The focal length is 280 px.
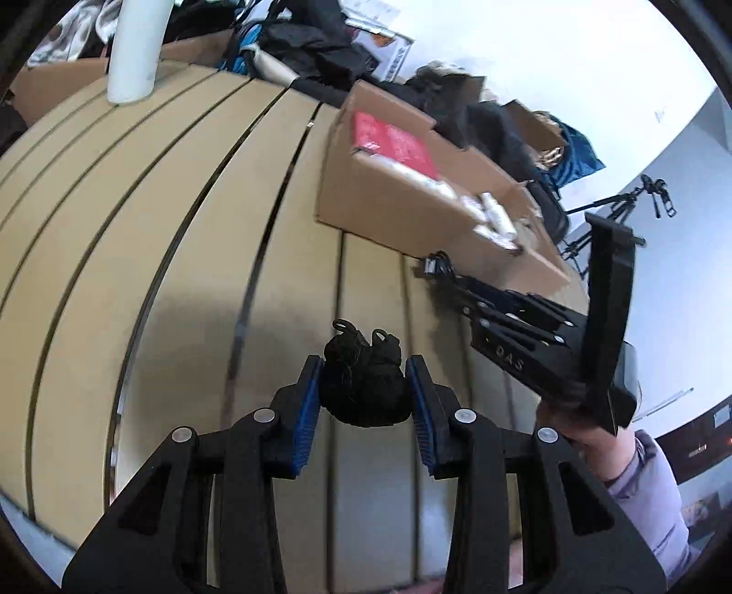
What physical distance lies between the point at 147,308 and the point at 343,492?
14.6cm

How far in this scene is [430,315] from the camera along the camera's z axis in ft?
0.74

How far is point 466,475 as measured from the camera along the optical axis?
0.174ft

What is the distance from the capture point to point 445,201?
0.665 feet

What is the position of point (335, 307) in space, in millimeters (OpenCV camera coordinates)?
(-18, 10, 184)

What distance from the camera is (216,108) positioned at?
23.1cm

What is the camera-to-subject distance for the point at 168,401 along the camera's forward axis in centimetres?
10.6

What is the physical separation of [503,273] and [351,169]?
0.20 metres

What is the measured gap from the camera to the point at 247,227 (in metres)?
0.18

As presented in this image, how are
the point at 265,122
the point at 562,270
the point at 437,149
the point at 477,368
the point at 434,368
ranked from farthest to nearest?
the point at 437,149 > the point at 562,270 > the point at 265,122 > the point at 477,368 > the point at 434,368

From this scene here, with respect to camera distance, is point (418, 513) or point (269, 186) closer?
point (418, 513)

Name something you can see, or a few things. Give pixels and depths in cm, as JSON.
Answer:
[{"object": "bench", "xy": [160, 274], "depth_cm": 13.3}]

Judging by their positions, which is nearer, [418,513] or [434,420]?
[434,420]

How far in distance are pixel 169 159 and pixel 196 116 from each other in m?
0.08

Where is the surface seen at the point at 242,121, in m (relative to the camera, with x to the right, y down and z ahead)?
(-0.127, -0.178, 0.237)

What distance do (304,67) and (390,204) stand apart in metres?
0.42

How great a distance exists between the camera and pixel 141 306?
11.9cm

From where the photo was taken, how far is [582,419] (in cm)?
12.0
